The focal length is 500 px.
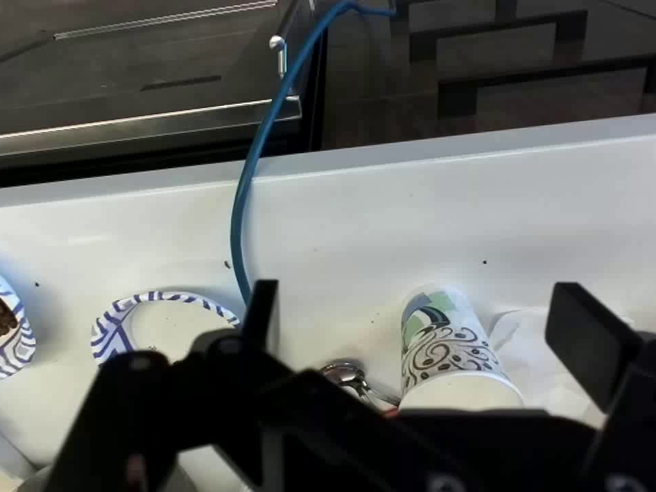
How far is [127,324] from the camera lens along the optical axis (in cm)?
44.8

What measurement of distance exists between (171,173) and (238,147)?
0.195 feet

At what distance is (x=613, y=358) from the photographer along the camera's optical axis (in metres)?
0.127

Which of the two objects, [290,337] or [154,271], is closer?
[154,271]

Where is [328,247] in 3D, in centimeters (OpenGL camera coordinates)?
(0.0, -0.1, -41.4)

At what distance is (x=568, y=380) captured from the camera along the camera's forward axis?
0.480 meters

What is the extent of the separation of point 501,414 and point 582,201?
1.110ft

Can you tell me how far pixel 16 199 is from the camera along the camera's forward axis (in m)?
0.403

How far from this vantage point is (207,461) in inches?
22.73

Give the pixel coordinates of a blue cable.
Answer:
(260, 143)

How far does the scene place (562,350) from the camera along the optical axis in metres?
0.151

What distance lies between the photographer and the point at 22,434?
1.829 ft

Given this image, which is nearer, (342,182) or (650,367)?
(650,367)

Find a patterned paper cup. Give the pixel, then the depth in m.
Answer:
(448, 348), 0.363 m

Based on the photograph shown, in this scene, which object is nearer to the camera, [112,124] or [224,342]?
[224,342]

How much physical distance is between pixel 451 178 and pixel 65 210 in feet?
1.005

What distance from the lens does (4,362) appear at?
1.459 ft

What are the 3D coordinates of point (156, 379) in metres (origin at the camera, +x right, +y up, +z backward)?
(-0.035, -0.027, -0.101)

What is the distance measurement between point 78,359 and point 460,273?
1.228 ft
